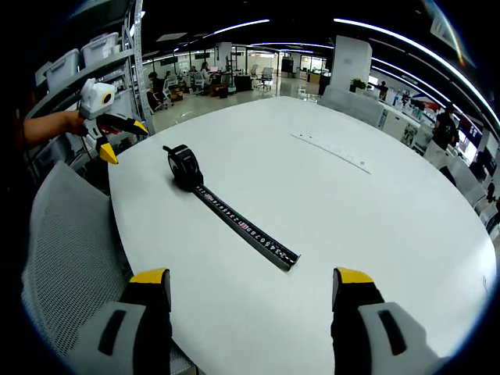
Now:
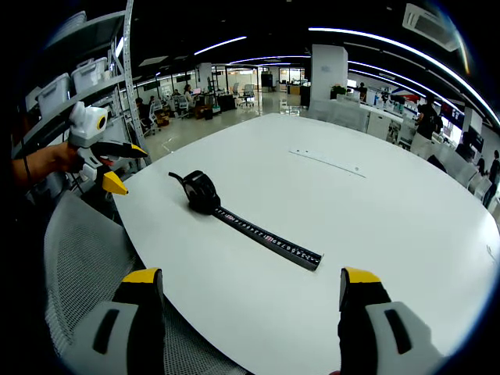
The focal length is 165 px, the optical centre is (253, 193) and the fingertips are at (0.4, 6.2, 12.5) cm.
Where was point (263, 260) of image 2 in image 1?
[234, 249]
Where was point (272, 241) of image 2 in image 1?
[246, 229]
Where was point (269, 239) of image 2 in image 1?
[243, 226]
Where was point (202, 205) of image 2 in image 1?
[184, 181]
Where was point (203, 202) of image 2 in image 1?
[185, 178]
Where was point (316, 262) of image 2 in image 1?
[291, 262]
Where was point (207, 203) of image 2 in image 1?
[188, 179]
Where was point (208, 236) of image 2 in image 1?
[185, 214]
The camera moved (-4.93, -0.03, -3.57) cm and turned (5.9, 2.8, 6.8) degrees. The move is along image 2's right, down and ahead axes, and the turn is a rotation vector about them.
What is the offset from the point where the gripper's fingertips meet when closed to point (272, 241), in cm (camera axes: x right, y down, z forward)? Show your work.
Match in image 1: (246, 229)
Lens distortion: small
Without the rotation = (246, 229) rotated by (-5.9, -2.8, -6.8) degrees = (243, 248)
Parallax in x = 243 - 272 = -29 px
Pixels from centre = 243 - 253 = -10 px
Depth = (focal length * move right - pixels from centre * move ahead) / parallax = (165 * (-4.93) - (-10) * (-3.57)) / (-29) = (-813.45 - 35.7) / (-29) = -849.15 / (-29) = 29.3 cm
Right of the camera: about 3.4 cm
Down from the camera: about 8.7 cm
Offset = (right, down, depth) - fingertips = (3.4, 8.7, 29.3) - (0.4, 6.2, 12.5) = (3.0, 2.5, 16.8) cm
Would the fingertips close on that exact spot? no
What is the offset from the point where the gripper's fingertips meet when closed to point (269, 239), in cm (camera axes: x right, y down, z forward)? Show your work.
Match in image 1: (243, 226)
Lens distortion: small
Without the rotation = (243, 226) rotated by (-5.9, -2.8, -6.8) degrees = (240, 246)
Parallax in x = 240 - 269 = -29 px
Pixels from centre = 240 - 253 = -13 px
Depth = (focal length * move right - pixels from centre * move ahead) / parallax = (165 * (-4.93) - (-13) * (-3.57)) / (-29) = (-813.45 - 46.41) / (-29) = -859.86 / (-29) = 29.7 cm
Right of the camera: about 2.9 cm
Down from the camera: about 8.5 cm
Offset = (right, down, depth) - fingertips = (2.9, 8.5, 29.7) - (0.4, 6.2, 12.5) = (2.5, 2.3, 17.2) cm
Would the fingertips close on that exact spot? no
